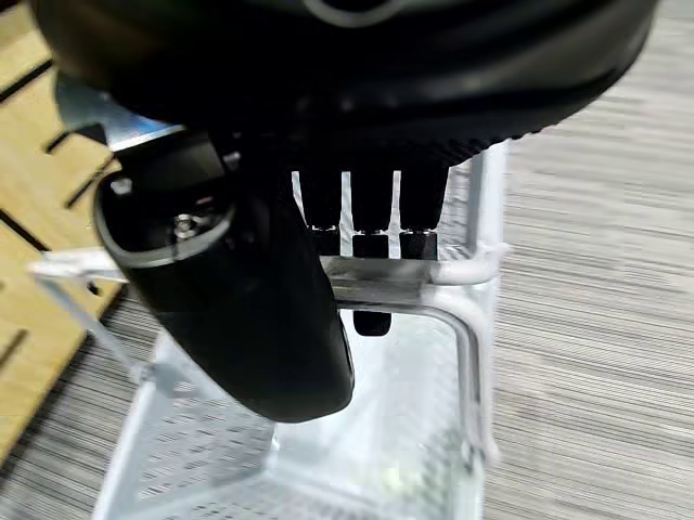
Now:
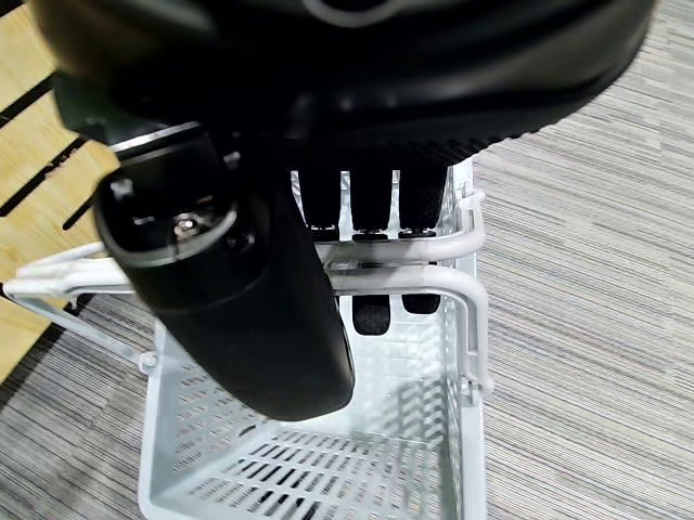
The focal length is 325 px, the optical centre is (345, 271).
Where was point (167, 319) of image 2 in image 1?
on the gripper
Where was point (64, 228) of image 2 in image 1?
hidden
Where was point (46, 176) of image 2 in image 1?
hidden
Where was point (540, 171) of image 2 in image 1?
hidden
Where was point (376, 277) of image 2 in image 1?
moved
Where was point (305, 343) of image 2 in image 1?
on the gripper
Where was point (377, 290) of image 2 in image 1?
moved
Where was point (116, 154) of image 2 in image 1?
on the gripper
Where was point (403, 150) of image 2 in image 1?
on the gripper
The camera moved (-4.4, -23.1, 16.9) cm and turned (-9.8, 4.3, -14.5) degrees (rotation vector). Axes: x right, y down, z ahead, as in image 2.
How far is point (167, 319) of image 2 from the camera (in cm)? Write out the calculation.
Same point in image 1: it moves with the camera, so can't triangulate
Estimated depth ≈ 6.0 cm
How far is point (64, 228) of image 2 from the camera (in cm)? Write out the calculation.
Same point in image 1: hidden, so can't triangulate
Estimated depth ≈ 53.3 cm
